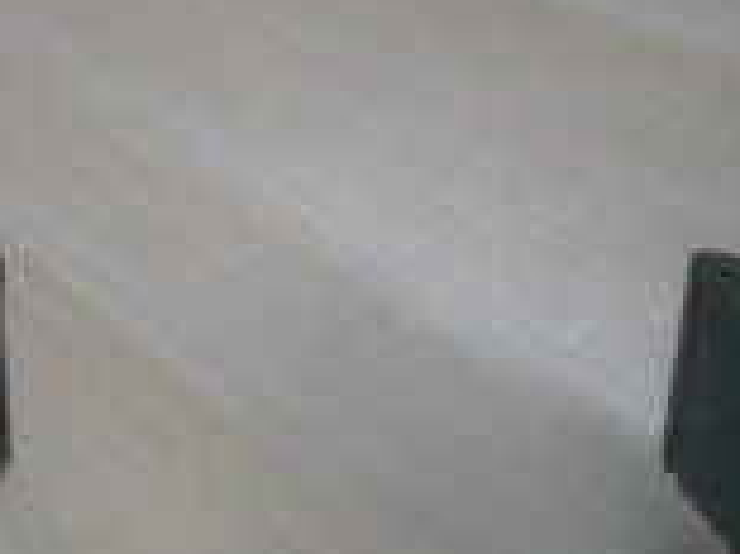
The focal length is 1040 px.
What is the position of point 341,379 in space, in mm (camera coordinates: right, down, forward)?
(-4, 14, 147)

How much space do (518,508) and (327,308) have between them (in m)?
0.040

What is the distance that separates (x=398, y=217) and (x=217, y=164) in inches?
1.35

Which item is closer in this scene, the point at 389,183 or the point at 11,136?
the point at 389,183

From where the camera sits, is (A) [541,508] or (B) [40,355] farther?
(B) [40,355]

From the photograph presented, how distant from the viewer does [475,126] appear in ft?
0.523

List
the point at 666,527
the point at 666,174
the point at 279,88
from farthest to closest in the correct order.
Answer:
the point at 279,88 → the point at 666,174 → the point at 666,527

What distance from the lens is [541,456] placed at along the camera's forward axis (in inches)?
5.29

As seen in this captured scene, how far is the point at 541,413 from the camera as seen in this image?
0.137 m

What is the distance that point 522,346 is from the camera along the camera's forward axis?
0.141 m

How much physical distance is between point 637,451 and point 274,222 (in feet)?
0.209

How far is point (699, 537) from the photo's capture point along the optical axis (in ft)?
0.410

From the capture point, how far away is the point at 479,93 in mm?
162

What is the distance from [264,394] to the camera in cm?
14.9

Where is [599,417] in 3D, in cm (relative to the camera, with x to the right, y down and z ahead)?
(2.8, 1.7, 13.4)

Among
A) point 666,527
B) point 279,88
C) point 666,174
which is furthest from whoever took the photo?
point 279,88

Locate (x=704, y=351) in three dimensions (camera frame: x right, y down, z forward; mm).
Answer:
(30, 7, 98)

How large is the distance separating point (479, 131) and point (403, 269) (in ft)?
0.082

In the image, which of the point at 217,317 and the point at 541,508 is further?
the point at 217,317

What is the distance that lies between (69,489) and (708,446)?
0.306 feet

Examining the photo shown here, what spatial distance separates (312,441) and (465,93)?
59 millimetres

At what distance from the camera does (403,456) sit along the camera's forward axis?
0.139 metres

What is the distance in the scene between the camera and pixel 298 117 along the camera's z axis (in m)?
0.171
